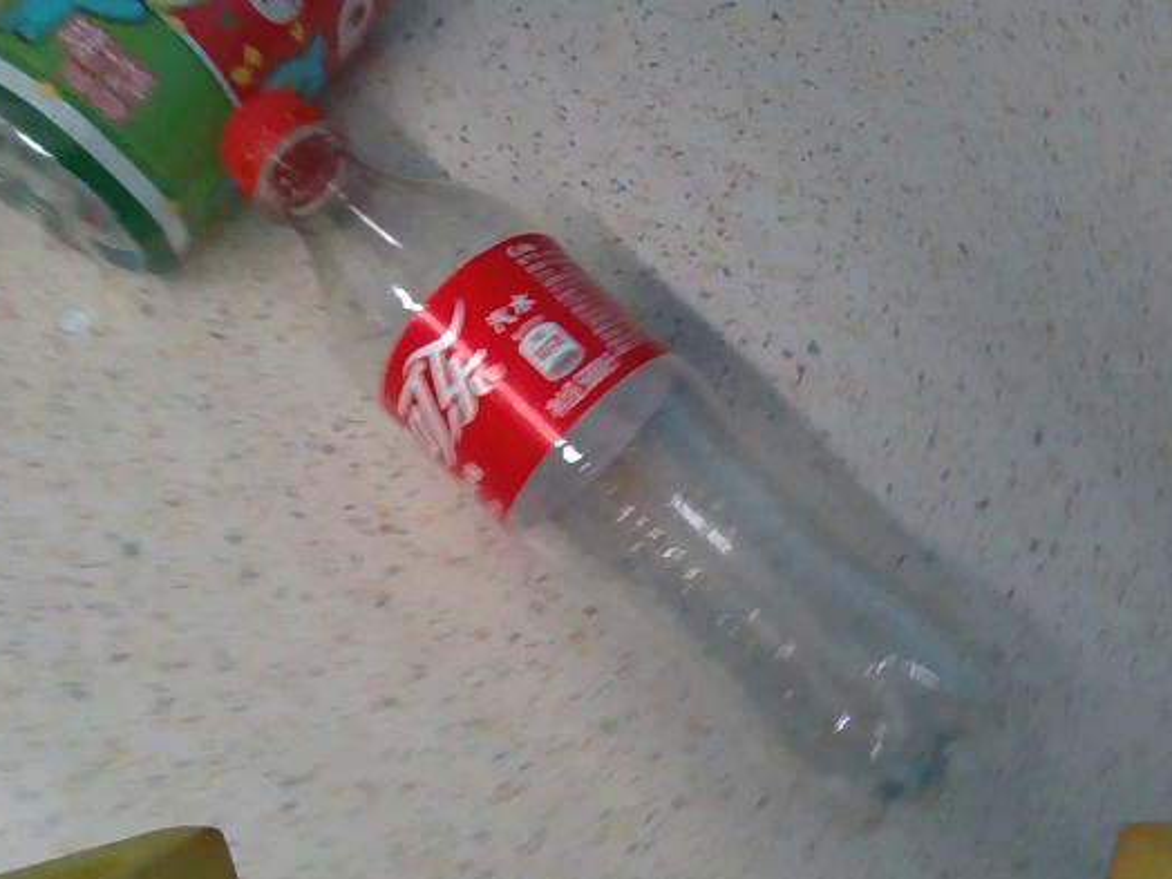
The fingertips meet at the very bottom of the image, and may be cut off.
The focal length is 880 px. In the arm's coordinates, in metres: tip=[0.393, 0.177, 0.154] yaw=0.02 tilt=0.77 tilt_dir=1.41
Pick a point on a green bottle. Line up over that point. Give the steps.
Green bottle: at (95, 101)
Where the gripper would land: (572, 836)
Gap right in the picture ≈ -0.122 m
Gap up in the picture ≈ 0.166 m
Picture right, in the arm's axes = (cos(yaw), sin(yaw)) = (cos(0.02), sin(0.02)) = (1.000, 0.020)
Picture up, in the arm's axes = (-sin(yaw), cos(yaw)) = (-0.020, 1.000)
Move = gap right · picture right + gap up · picture up = -0.122 · (1.000, 0.020) + 0.166 · (-0.020, 1.000) = (-0.125, 0.164) m
Goal = tip + move = (0.393, 0.177) + (-0.125, 0.164) = (0.268, 0.341) m
Length of the move = √((-0.125)² + 0.164²) = 0.206 m
Lined up already (within 0.02 m)? 0.206 ≥ 0.02, so no
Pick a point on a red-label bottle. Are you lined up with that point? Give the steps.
Red-label bottle: at (609, 448)
Where the gripper would land: (572, 836)
Gap right in the picture ≈ 0.003 m
Gap up in the picture ≈ 0.087 m
Picture right, in the arm's axes = (cos(yaw), sin(yaw)) = (cos(0.02), sin(0.02)) = (1.000, 0.020)
Picture up, in the arm's axes = (-sin(yaw), cos(yaw)) = (-0.020, 1.000)
Move = gap right · picture right + gap up · picture up = 0.003 · (1.000, 0.020) + 0.087 · (-0.020, 1.000) = (0.001, 0.087) m
Goal = tip + move = (0.393, 0.177) + (0.001, 0.087) = (0.394, 0.264) m
Length of the move = √(0.001² + 0.087²) = 0.087 m
Lined up (within 0.02 m)? 0.087 ≥ 0.02, so no
